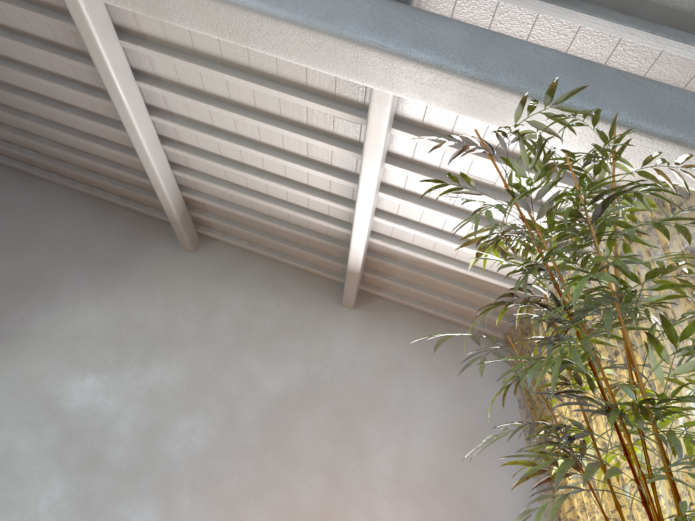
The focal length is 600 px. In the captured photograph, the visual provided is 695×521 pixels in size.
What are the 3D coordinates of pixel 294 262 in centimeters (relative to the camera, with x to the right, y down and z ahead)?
(-60, 2, 684)

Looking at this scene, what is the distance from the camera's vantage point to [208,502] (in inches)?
238

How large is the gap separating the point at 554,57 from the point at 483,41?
33 centimetres

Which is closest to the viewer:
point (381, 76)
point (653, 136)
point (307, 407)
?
point (653, 136)

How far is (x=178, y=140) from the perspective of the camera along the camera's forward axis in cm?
534

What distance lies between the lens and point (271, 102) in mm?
4358

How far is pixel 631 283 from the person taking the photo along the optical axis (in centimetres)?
1171

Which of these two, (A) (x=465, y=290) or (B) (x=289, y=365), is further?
(B) (x=289, y=365)

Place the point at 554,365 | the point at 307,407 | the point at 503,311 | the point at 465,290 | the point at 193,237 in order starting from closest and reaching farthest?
1. the point at 554,365
2. the point at 503,311
3. the point at 465,290
4. the point at 307,407
5. the point at 193,237

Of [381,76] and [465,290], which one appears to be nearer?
[381,76]

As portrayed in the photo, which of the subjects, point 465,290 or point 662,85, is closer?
point 662,85

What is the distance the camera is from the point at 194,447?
20.5 feet

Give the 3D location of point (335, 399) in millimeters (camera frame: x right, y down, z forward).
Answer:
(-129, 1511, 6521)

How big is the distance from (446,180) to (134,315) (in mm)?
4121

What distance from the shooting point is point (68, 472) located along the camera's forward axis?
20.0 feet

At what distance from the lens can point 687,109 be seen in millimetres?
2641

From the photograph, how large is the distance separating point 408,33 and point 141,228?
529 cm

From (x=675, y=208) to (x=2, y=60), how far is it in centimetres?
1000

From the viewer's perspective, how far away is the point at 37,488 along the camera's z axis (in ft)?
19.7

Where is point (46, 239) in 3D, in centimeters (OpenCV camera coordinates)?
(-354, -24, 708)

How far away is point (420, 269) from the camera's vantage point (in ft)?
19.5

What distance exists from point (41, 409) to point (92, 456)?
2.52 ft

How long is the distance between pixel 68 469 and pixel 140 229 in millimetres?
2740
